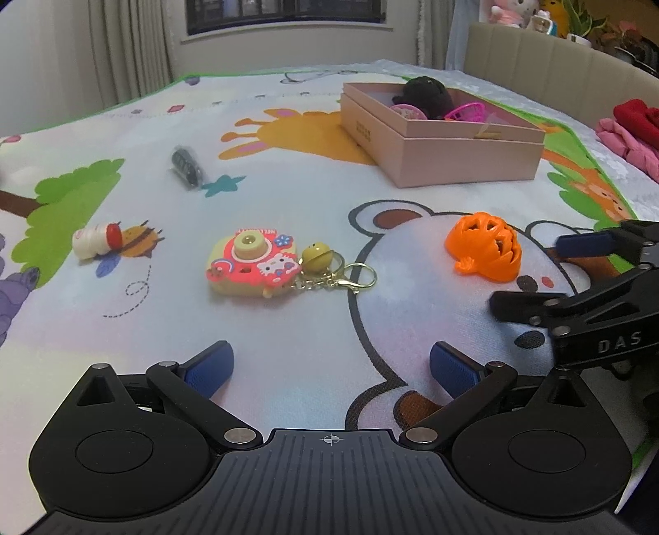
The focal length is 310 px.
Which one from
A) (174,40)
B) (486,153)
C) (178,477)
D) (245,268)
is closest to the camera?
(178,477)

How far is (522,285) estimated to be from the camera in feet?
0.60

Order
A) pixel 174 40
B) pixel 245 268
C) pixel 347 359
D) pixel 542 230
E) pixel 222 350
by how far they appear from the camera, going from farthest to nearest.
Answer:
1. pixel 174 40
2. pixel 542 230
3. pixel 245 268
4. pixel 347 359
5. pixel 222 350

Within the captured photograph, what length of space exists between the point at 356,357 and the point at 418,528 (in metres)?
0.11

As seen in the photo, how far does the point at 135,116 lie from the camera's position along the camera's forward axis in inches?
20.21

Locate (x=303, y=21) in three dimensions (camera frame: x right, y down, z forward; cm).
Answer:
(-18.2, -165.7, 154.4)

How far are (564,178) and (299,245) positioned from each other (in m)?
0.38

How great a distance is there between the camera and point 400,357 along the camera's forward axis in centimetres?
14.7

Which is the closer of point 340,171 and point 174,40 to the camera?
point 340,171

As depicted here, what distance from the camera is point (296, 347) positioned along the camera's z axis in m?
0.15

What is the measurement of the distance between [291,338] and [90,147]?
519 mm

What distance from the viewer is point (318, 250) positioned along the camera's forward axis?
0.601ft

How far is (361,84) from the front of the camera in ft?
1.21

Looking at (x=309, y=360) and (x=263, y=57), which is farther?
(x=263, y=57)

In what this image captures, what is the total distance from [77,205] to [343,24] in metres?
2.15

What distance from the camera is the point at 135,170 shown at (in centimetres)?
32.7

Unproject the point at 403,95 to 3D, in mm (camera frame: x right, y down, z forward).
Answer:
(100, -244, 371)

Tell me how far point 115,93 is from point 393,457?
7.148 ft

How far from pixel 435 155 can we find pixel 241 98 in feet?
1.72

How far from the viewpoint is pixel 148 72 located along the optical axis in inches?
52.05

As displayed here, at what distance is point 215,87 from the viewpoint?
667mm

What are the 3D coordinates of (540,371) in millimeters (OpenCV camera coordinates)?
(114, 54, 134)

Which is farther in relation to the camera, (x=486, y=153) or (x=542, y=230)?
(x=486, y=153)
